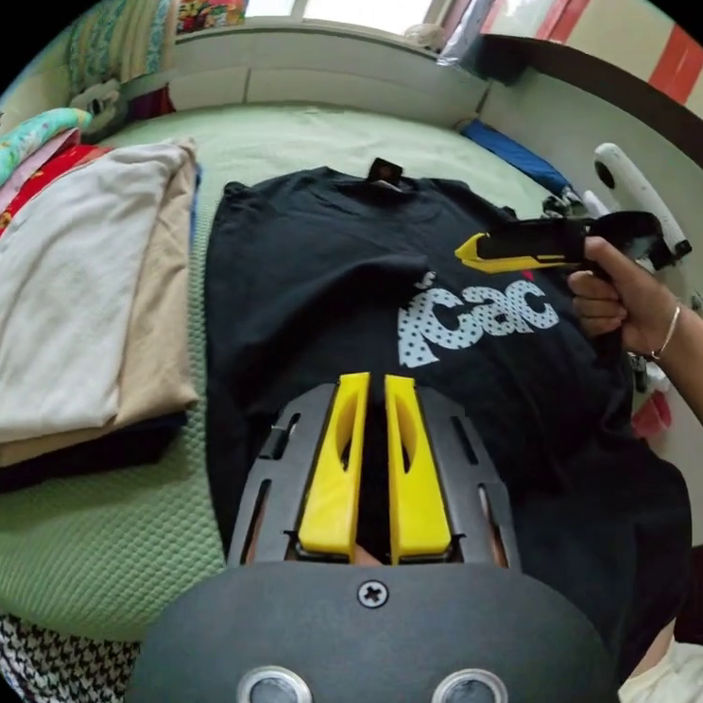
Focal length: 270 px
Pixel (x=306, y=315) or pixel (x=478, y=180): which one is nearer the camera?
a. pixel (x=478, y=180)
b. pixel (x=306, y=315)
b
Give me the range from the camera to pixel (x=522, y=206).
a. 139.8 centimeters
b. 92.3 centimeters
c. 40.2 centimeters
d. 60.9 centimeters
d
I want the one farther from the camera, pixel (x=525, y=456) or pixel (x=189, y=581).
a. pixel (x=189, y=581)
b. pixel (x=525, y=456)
b
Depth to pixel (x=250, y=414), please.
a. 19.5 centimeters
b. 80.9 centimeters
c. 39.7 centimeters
a
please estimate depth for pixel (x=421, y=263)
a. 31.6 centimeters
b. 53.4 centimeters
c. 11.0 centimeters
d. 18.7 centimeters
a
